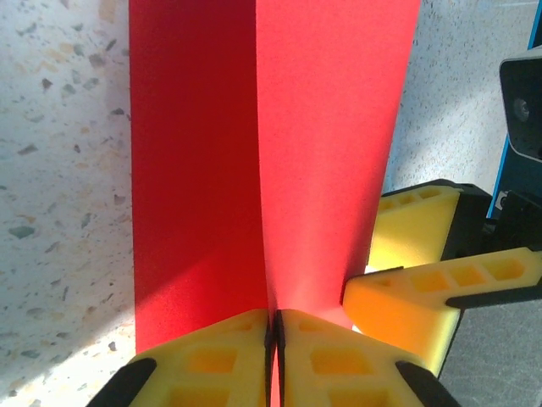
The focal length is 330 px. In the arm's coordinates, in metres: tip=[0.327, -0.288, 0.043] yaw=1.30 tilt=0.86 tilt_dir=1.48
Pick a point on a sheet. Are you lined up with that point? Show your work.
Sheet: at (322, 127)
Spot straight below the gripper: (205, 281)
Gap right in the picture ≈ 0.015 m
Gap up in the picture ≈ 0.054 m
Picture right, in the arm's axes = (cos(yaw), sin(yaw)) = (cos(1.30), sin(1.30)) = (0.267, 0.964)
Picture up, in the arm's axes = (-sin(yaw), cos(yaw)) = (-0.964, 0.267)
Move = gap right × picture right + gap up × picture up = 0.015 × (0.267, 0.964) + 0.054 × (-0.964, 0.267) = (-0.048, 0.029) m
Target = tip + move = (0.327, -0.288) + (-0.048, 0.029) = (0.279, -0.259) m
Distance to move = √((-0.048)² + 0.029²) = 0.056 m
Lined up (within 0.02 m)? 0.056 ≥ 0.02, so no
